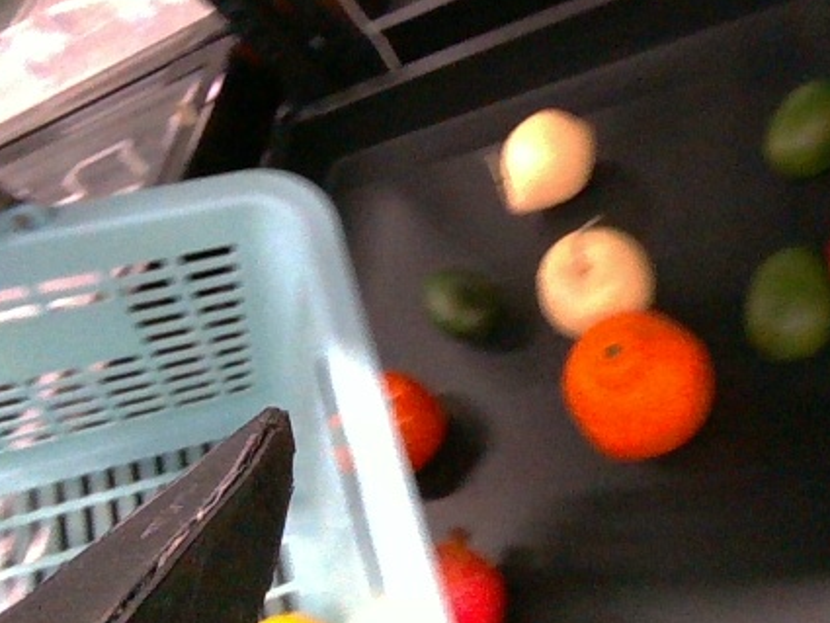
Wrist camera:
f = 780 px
Along where the gripper points, the separation between its tips and the pale blue basket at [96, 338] is 225 mm.
Taken left-right from the claw, the pale blue basket is located 217 mm left.
